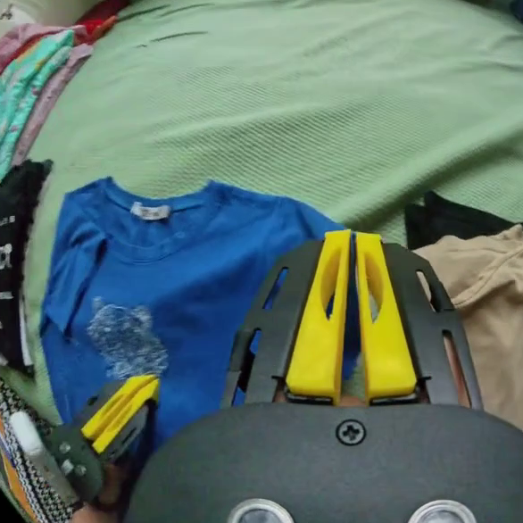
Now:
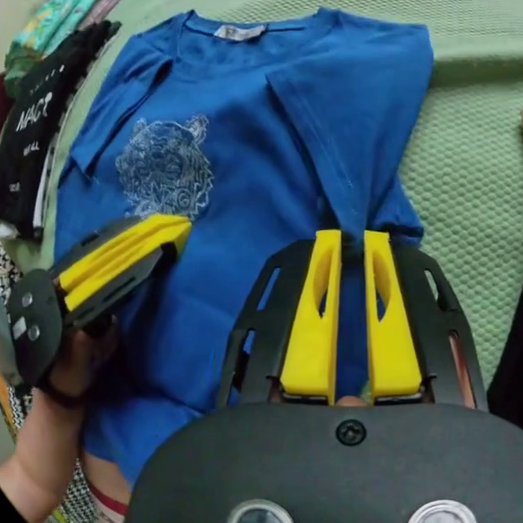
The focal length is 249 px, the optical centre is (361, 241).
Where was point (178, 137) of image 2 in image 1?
[131, 321]
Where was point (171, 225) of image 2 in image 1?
[146, 384]
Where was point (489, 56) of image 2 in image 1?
[344, 220]
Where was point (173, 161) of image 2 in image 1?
[132, 337]
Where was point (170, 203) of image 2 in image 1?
[139, 364]
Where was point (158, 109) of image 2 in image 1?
[108, 288]
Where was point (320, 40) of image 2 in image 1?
[214, 221]
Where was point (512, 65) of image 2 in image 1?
[368, 217]
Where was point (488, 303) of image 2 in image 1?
hidden
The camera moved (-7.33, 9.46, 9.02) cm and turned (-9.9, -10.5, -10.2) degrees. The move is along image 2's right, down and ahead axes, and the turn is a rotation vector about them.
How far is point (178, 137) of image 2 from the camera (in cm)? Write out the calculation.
Match in image 1: (131, 321)
Lens distortion: too large to triangulate
Depth ≈ 16.8 cm
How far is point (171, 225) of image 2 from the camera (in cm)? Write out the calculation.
Match in image 1: (146, 384)
Lens distortion: too large to triangulate
Depth ≈ 16.9 cm
